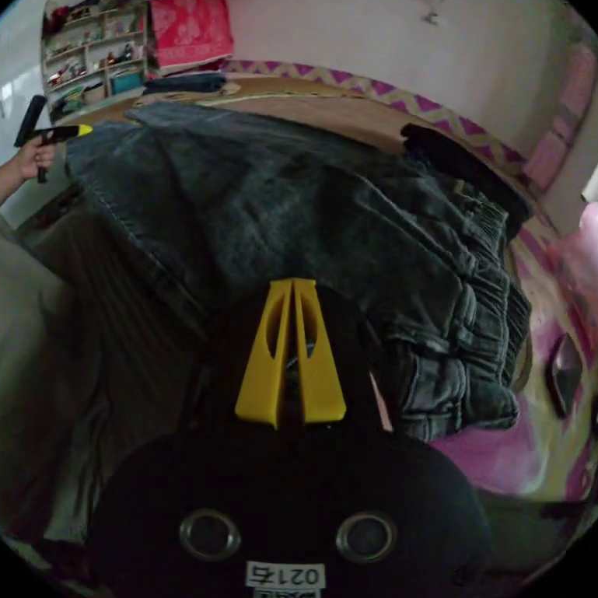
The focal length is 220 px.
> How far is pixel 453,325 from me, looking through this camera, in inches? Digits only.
8.3
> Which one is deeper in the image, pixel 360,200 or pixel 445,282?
pixel 360,200
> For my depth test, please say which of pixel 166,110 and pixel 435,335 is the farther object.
pixel 166,110
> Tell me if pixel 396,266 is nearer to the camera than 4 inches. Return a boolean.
false
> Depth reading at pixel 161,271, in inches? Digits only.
9.0
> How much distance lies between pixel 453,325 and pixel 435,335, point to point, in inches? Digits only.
1.1
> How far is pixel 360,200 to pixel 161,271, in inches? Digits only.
10.8
